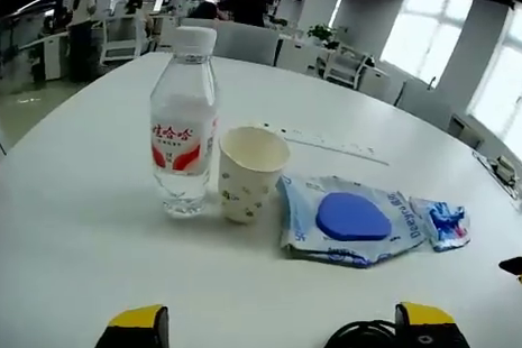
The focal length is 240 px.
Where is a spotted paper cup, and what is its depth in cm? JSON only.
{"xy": [249, 173], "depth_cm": 18.7}
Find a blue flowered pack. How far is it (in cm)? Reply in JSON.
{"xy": [443, 221], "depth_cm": 32.7}
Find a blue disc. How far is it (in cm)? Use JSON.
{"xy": [348, 218], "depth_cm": 27.9}
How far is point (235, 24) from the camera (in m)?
0.785
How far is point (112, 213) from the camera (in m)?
0.202
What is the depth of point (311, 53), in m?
2.661
